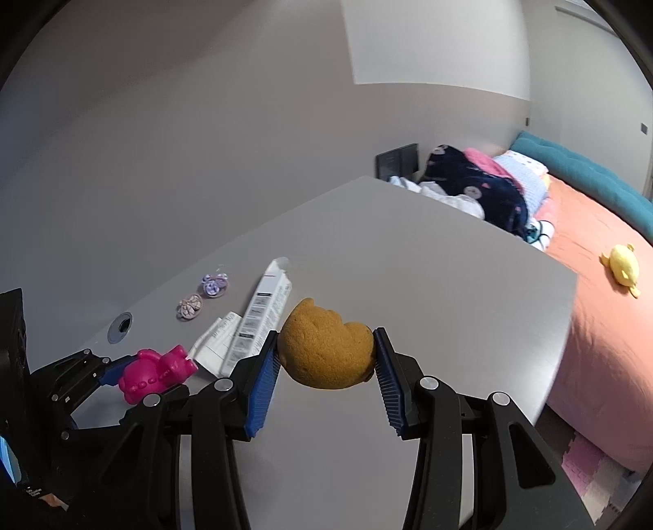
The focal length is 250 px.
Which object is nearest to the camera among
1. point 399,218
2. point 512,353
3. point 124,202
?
point 512,353

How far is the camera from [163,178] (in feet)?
0.964

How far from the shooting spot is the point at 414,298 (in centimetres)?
28.1

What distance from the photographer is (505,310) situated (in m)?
0.243

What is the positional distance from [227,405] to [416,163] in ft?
2.408

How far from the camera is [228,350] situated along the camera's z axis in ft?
0.769

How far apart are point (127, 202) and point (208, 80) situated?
0.213 m

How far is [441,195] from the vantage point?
52.3 centimetres

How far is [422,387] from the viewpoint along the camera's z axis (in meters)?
0.072

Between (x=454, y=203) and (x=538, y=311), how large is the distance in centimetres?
32.6

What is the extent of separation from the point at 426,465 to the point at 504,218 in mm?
589

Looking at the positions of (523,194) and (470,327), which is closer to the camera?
(470,327)

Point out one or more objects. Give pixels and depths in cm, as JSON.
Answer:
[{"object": "carton", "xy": [265, 314], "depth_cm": 26.1}, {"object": "leaflet", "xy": [216, 343], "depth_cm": 24.3}, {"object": "tan toy", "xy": [327, 351], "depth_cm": 9.7}]

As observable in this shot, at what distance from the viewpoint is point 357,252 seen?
0.354m

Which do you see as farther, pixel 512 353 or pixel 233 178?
pixel 233 178

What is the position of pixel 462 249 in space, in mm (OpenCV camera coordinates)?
(198, -36, 327)

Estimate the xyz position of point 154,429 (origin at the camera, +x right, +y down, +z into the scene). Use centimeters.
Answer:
(-4.9, 4.5, 4.9)

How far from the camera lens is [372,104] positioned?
0.455m
